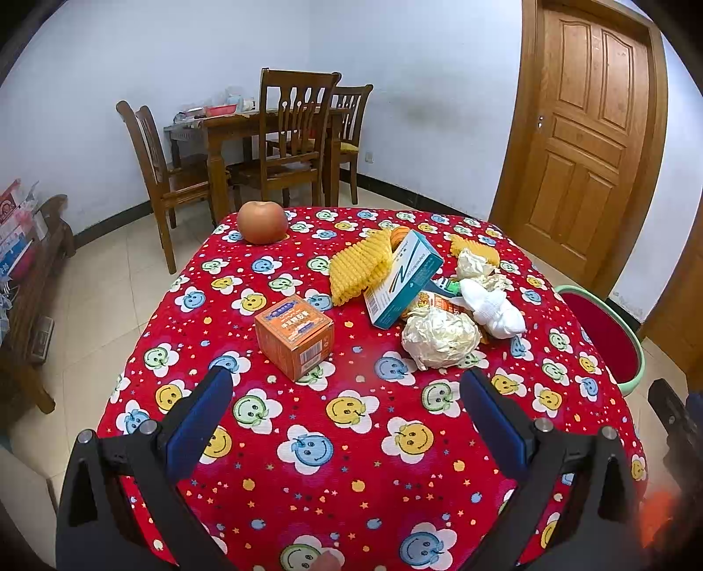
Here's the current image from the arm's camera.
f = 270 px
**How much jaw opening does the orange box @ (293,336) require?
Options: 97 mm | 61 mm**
61 mm

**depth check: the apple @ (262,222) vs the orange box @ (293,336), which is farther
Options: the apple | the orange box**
the apple

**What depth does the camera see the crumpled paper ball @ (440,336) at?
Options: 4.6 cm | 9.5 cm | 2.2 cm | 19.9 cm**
19.9 cm

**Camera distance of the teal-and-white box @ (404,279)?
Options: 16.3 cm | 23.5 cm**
23.5 cm

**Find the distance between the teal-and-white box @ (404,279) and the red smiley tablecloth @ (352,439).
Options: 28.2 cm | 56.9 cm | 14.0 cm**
14.0 cm

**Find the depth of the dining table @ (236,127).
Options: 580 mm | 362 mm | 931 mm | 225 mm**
931 mm

